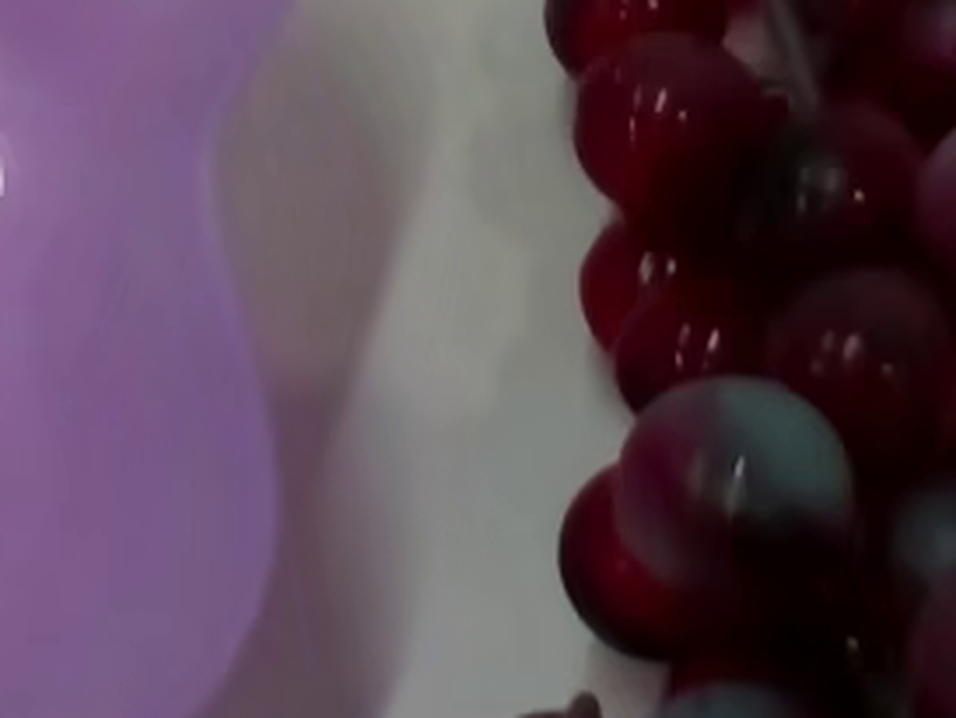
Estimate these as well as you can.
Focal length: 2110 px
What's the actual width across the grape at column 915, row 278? 0.016 m
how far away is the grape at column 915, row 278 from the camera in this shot 0.190 m
